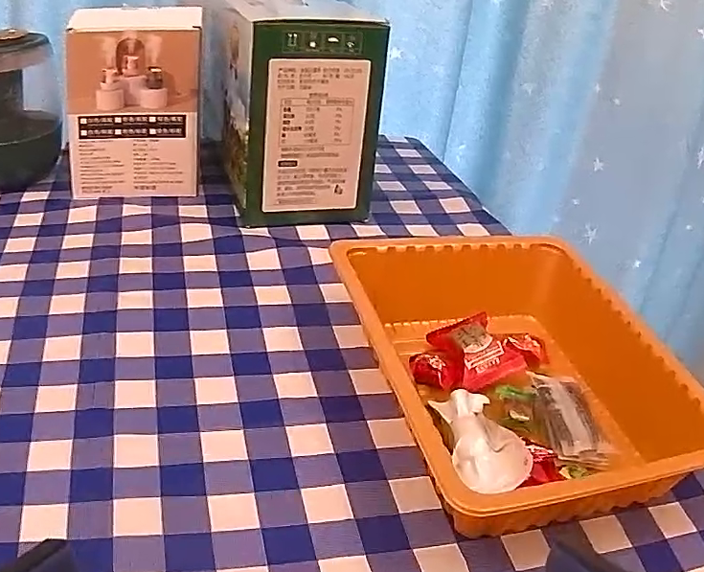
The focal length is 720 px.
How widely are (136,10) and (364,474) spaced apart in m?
0.53

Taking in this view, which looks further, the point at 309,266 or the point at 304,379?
the point at 309,266

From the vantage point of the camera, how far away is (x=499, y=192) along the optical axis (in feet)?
3.50

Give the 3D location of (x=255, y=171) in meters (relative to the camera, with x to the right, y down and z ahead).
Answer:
(-0.089, -0.107, 0.657)

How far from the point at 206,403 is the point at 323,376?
0.290 feet

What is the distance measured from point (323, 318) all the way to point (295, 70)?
0.22m

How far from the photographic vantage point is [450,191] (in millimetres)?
810

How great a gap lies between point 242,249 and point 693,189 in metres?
0.75

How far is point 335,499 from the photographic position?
41.4 cm

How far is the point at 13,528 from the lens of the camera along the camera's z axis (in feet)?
1.18

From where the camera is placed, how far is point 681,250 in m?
1.09

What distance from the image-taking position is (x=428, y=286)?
575 millimetres

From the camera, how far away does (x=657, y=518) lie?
42.4 centimetres

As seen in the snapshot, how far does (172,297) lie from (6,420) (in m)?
0.18

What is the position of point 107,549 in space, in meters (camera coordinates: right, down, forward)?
(-0.134, 0.143, 0.358)

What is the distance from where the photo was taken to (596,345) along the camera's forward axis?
53.6 centimetres

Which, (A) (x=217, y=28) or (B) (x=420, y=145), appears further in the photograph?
(B) (x=420, y=145)

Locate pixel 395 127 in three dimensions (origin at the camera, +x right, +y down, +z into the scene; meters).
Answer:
(0.060, -0.220, 0.977)

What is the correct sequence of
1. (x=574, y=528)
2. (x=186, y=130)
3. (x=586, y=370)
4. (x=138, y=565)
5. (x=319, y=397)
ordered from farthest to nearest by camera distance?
(x=186, y=130) → (x=586, y=370) → (x=319, y=397) → (x=574, y=528) → (x=138, y=565)

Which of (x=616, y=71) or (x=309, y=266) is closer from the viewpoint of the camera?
(x=309, y=266)

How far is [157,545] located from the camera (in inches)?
14.48

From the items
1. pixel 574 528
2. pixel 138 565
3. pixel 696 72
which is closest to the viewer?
pixel 138 565

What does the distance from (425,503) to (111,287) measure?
0.32m
